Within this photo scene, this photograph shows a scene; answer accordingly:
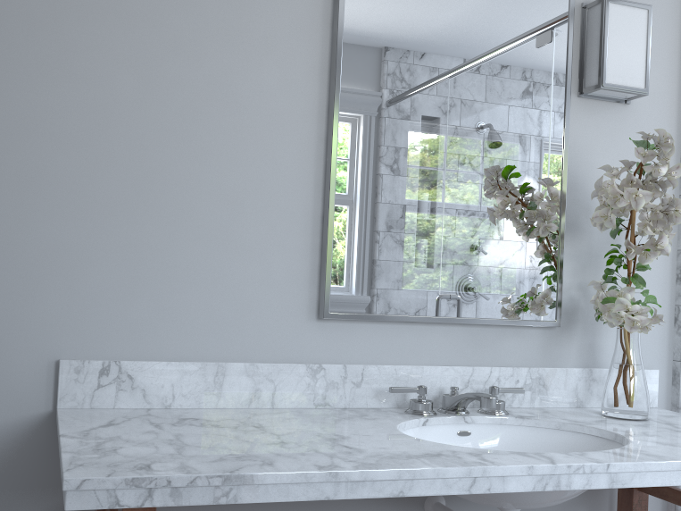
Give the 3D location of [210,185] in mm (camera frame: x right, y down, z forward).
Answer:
(-312, -168, 1887)

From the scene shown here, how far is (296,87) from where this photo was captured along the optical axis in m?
1.97

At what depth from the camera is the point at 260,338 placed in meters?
1.92

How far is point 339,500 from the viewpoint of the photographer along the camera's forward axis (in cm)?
199

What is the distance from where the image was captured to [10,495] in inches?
67.5

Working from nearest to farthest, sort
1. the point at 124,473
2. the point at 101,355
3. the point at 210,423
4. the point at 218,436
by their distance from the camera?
the point at 124,473, the point at 218,436, the point at 210,423, the point at 101,355

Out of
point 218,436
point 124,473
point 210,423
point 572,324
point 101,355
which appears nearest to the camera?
point 124,473

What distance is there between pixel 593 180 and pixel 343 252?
0.80 meters

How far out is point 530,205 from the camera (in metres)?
2.17

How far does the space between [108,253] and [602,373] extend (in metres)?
1.39

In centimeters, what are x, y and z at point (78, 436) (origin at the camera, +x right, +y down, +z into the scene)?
(-49, 34, 146)

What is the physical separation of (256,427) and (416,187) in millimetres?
764

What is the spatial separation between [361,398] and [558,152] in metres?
0.87

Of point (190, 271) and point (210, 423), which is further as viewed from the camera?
point (190, 271)

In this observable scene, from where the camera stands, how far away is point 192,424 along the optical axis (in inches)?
64.7

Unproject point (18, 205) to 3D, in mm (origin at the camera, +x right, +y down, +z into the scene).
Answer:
(-717, -110, 1732)

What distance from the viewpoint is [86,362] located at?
176 centimetres

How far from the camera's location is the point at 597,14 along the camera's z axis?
7.28 ft

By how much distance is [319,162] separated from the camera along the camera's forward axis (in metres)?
1.99

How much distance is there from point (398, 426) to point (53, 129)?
1023 mm

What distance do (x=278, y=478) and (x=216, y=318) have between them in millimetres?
677

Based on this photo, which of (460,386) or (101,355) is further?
(460,386)

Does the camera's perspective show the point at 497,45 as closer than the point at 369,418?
No
